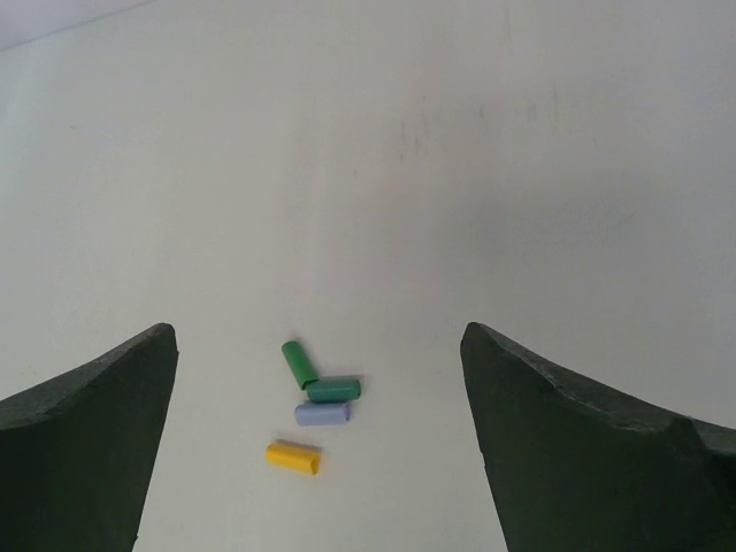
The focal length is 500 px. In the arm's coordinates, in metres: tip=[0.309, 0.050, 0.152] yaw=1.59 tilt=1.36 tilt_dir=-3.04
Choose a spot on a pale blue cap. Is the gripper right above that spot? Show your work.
Pale blue cap: at (323, 413)
Spot straight below the gripper: (419, 415)
Offset right in the picture ≈ -0.053 m
Offset up in the picture ≈ 0.003 m
Picture right, in the arm's axes = (cos(yaw), sin(yaw)) = (cos(1.59), sin(1.59)) = (-0.019, 1.000)
Picture up, in the arm's axes = (-sin(yaw), cos(yaw)) = (-1.000, -0.019)
Move = offset right × picture right + offset up × picture up = -0.053 × (-0.019, 1.000) + 0.003 × (-1.000, -0.019) = (-0.002, -0.053) m
Target = tip + move = (0.309, 0.050) + (-0.002, -0.053) = (0.307, -0.003) m
Length of the move = √((-0.002)² + (-0.053)²) = 0.053 m
Lined up (within 0.02 m)? 0.053 ≥ 0.02, so no
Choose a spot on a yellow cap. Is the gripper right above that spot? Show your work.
Yellow cap: at (293, 457)
Spot straight below the gripper: (419, 415)
Offset right in the picture ≈ -0.071 m
Offset up in the picture ≈ -0.020 m
Picture right, in the arm's axes = (cos(yaw), sin(yaw)) = (cos(1.59), sin(1.59)) = (-0.019, 1.000)
Picture up, in the arm's axes = (-sin(yaw), cos(yaw)) = (-1.000, -0.019)
Move = offset right × picture right + offset up × picture up = -0.071 × (-0.019, 1.000) + (-0.020) × (-1.000, -0.019) = (0.021, -0.071) m
Target = tip + move = (0.309, 0.050) + (0.021, -0.071) = (0.330, -0.021) m
Length of the move = √(0.021² + (-0.071)²) = 0.074 m
Lined up (within 0.02 m)? 0.074 ≥ 0.02, so no
